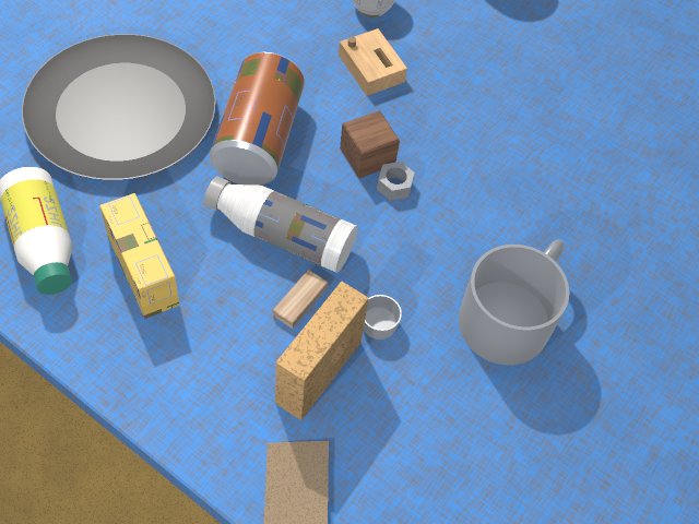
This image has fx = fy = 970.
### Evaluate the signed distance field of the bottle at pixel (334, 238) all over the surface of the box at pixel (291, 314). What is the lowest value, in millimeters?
Roughly 7 mm

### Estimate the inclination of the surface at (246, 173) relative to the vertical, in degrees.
Roughly 0°

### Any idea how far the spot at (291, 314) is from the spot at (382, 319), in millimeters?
Roughly 83 mm

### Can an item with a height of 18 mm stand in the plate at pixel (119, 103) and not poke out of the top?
Nope

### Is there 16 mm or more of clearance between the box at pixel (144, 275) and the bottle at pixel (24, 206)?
Yep

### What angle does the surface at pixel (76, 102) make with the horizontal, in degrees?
Roughly 0°

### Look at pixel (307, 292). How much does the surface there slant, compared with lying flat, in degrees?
Roughly 0°

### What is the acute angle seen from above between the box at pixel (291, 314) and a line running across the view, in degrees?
Roughly 55°

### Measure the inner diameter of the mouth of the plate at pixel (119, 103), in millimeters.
Roughly 187 mm

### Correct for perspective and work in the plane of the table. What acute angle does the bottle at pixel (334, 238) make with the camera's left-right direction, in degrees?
Roughly 25°

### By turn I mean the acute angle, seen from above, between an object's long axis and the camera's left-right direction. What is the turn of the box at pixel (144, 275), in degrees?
Roughly 63°

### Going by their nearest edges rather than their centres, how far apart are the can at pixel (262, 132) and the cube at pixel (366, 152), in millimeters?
Roughly 48 mm

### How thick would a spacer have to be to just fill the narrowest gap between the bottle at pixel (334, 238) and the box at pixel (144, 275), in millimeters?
Roughly 58 mm

